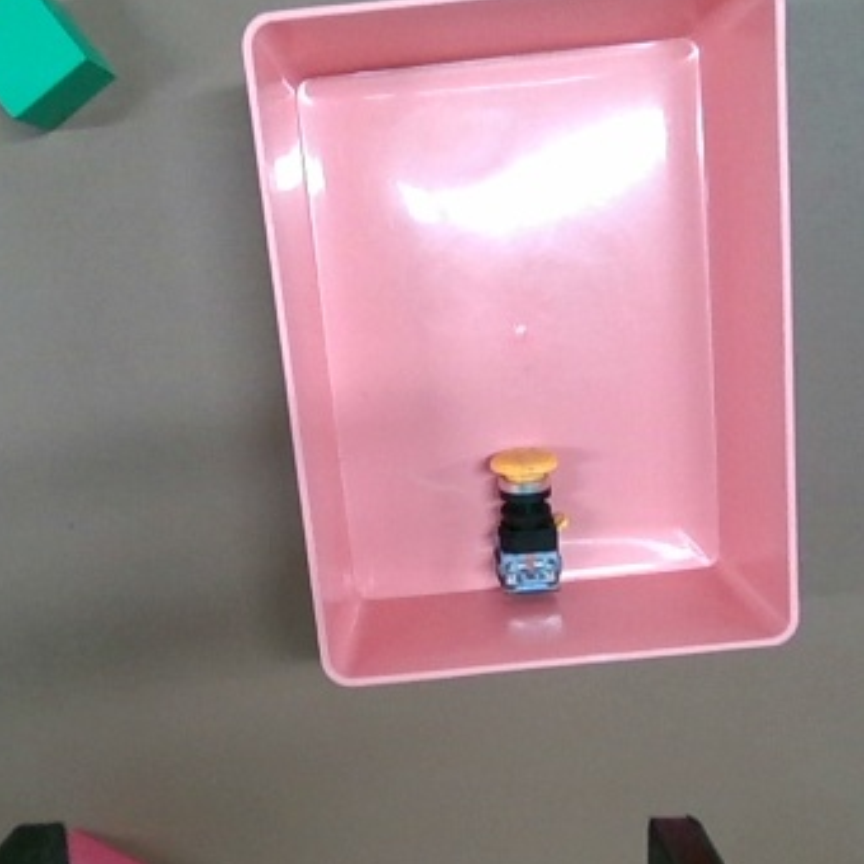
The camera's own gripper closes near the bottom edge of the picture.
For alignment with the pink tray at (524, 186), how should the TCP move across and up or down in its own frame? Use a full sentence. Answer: To aim the arm at the pink tray, jog it 6.9 cm right and 17.4 cm up.
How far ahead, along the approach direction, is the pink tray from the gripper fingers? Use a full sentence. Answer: The approach depth from the fingertips to the pink tray is about 39.6 cm.
